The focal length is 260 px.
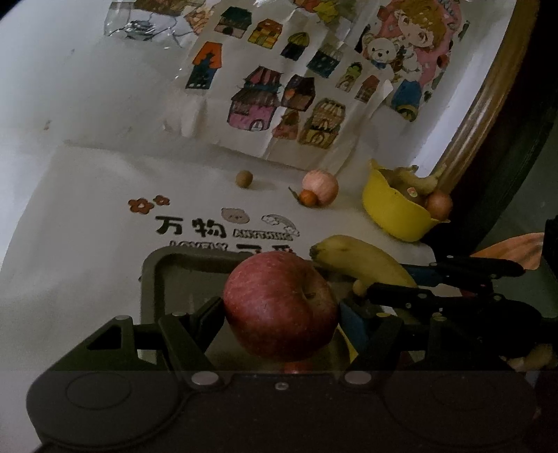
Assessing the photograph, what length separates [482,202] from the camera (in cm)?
61.0

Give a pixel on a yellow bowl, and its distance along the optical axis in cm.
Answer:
[394, 216], 48.3 cm

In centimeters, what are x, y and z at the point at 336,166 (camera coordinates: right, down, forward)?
(11.9, -15.9, 54.5)

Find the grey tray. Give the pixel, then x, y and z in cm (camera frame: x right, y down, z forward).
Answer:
(150, 279), at (-11.0, 3.3, 19.8)

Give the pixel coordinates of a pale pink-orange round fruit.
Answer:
(321, 186)

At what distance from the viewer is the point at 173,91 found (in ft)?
1.050

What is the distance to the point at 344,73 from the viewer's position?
15.49 inches

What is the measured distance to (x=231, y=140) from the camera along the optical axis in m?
0.407

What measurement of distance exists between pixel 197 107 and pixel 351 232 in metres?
0.339

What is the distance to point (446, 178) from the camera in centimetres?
53.5

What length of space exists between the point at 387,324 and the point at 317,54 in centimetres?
42.6

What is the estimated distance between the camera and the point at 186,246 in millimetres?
250

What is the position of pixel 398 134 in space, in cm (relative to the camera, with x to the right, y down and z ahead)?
(27.9, -25.2, 54.4)

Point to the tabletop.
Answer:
(87, 227)

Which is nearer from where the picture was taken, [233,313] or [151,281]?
[233,313]

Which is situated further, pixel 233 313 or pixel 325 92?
pixel 325 92

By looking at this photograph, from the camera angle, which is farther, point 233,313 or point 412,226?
point 412,226

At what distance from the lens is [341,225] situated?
471 millimetres

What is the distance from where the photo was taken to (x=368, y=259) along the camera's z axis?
20.6 cm

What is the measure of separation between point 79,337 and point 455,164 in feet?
2.393

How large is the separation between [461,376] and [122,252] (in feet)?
0.877
